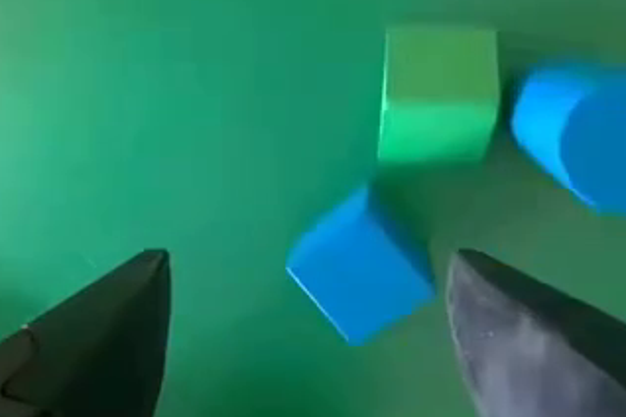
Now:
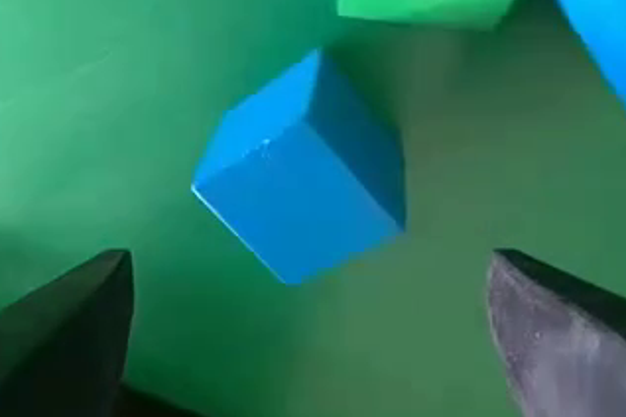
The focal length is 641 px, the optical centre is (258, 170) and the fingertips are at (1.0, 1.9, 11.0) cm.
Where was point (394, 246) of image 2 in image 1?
[430, 308]
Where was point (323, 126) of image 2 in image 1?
[376, 217]
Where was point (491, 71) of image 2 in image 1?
[482, 192]
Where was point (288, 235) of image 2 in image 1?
[355, 297]
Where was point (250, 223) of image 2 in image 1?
[327, 287]
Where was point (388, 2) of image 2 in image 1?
[412, 146]
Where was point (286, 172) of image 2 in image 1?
[353, 250]
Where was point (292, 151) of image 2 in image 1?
[356, 235]
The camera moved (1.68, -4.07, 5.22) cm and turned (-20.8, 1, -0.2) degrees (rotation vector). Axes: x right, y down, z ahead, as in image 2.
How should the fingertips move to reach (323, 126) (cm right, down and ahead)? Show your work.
Match in image 1: (376, 217)
Lens distortion: small
Corrected for the turn = (376, 217) rotated by (20.8, -1, 0.2) degrees = (369, -21)
Disparity in y = -21 - 126 = -147 px
Pixels from centre = -21 - 170 = -191 px
Depth = (focal length * move down - pixels from centre * move ahead) / disparity = (641 * (-4.07) - (-191) * 5.22) / (-147) = (-2608.87 - (-997.02)) / (-147) = -1611.85 / (-147) = 11.0 cm
Right of the camera = (x - centre x) * depth / focal length = (323 - 258) * 11.0 / 641 = 1.1 cm
Down from the camera = (y - centre y) * depth / focal length = (126 - 170) * 11.0 / 641 = -0.8 cm
From the fingertips = (right, down, depth) - fingertips = (1.1, -0.8, 11.0) - (1.0, 1.9, 11.0) = (0.1, -2.7, 0.0) cm
If I closed now, would that point be between the fingertips? no
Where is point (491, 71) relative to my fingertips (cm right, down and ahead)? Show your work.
Match in image 1: (482, 192)
Lens distortion: small
Corrected for the turn = (482, 192) rotated by (20.8, -1, 0.2) degrees = (482, -47)
Disparity in y = -47 - 71 = -118 px
Pixels from centre = -47 - 170 = -217 px
Depth = (focal length * move down - pixels from centre * move ahead) / disparity = (641 * (-4.07) - (-217) * 5.22) / (-118) = (-2608.87 - (-1132.74)) / (-118) = -1476.13 / (-118) = 12.5 cm
Right of the camera = (x - centre x) * depth / focal length = (491 - 258) * 12.5 / 641 = 4.5 cm
Down from the camera = (y - centre y) * depth / focal length = (71 - 170) * 12.5 / 641 = -1.9 cm
From the fingertips = (right, down, depth) - fingertips = (4.5, -1.9, 12.5) - (1.0, 1.9, 11.0) = (3.5, -3.8, 1.5) cm
If I closed now, would that point be between the fingertips? no
